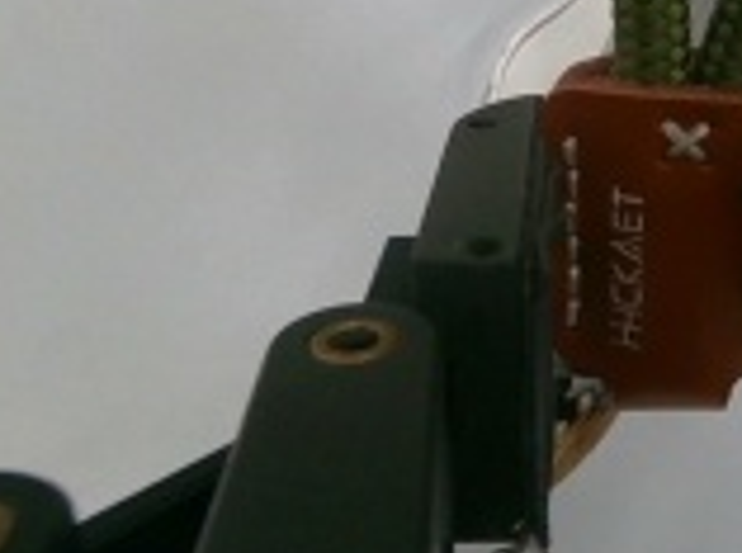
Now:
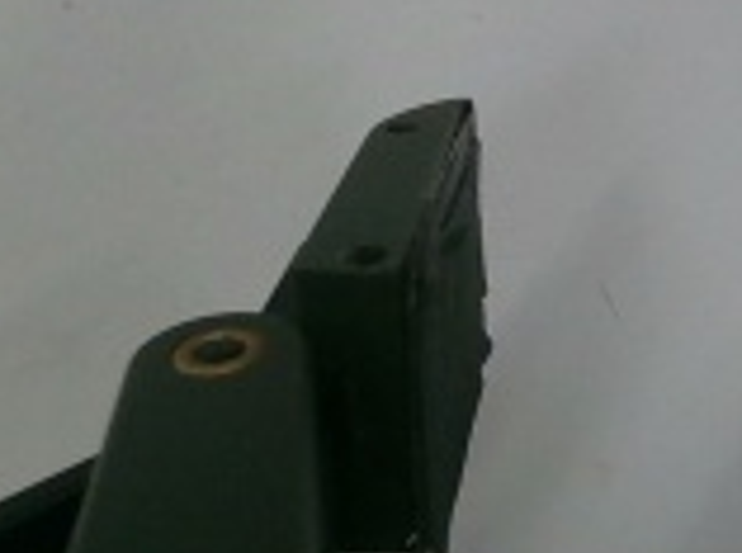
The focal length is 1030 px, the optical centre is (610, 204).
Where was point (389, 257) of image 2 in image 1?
on the gripper
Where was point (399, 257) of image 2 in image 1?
on the gripper
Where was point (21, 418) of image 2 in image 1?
out of view
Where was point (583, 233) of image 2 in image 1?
out of view
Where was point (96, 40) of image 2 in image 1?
out of view
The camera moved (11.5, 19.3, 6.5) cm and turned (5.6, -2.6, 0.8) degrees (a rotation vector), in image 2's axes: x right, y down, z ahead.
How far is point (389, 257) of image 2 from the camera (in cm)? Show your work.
Match in image 1: it moves with the camera, so can't triangulate
Estimated depth ≈ 8.0 cm
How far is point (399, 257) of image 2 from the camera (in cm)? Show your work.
Match in image 1: it moves with the camera, so can't triangulate
Estimated depth ≈ 8.0 cm
